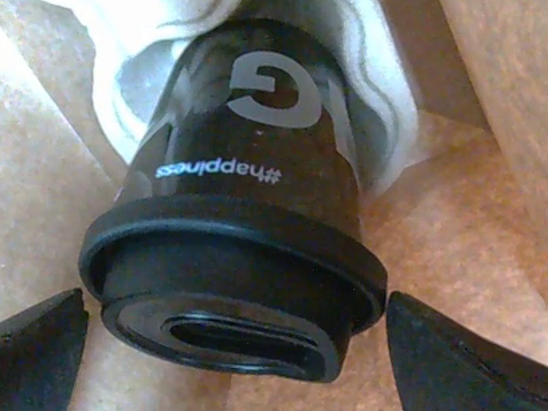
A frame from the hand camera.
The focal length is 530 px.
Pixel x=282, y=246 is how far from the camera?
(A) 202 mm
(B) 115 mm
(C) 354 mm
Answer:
(B) 115 mm
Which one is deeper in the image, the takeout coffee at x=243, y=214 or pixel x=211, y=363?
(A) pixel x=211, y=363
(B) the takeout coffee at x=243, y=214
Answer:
(A) pixel x=211, y=363
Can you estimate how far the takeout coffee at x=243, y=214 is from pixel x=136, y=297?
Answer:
32 mm.
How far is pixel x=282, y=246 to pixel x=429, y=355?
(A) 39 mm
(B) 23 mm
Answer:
(A) 39 mm
